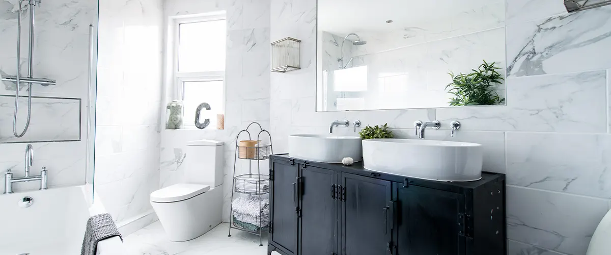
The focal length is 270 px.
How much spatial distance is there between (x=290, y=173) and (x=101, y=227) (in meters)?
1.11

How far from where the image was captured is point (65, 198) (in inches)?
77.1

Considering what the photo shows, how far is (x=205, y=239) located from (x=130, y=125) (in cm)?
138

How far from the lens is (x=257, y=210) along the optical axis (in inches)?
97.1

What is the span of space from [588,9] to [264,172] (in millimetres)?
2542

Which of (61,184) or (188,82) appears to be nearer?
(61,184)

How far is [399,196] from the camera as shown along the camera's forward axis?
1.32 metres

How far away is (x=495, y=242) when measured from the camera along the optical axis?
127 cm

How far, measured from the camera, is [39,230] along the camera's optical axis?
1841mm

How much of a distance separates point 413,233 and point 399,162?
332 mm

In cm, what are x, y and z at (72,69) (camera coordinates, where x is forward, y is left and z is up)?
(204, 176, 44)

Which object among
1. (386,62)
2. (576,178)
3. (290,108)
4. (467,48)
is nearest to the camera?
(576,178)

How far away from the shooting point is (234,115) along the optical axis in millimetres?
2910

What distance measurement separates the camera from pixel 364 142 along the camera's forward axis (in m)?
1.50

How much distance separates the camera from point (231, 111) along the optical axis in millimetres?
2918

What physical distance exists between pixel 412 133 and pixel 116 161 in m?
2.65

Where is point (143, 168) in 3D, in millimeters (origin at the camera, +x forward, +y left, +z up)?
(2896, 1736, -439)

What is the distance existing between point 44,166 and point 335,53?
232cm

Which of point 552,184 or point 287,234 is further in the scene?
point 287,234

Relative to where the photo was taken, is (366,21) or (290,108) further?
(290,108)

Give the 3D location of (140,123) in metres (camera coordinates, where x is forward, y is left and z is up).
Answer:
(2.86, 1.74, 0.05)

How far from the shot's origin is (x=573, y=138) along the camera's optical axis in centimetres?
121

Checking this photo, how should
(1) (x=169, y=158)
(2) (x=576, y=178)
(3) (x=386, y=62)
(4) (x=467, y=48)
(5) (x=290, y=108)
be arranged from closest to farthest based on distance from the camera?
(2) (x=576, y=178) < (4) (x=467, y=48) < (3) (x=386, y=62) < (5) (x=290, y=108) < (1) (x=169, y=158)
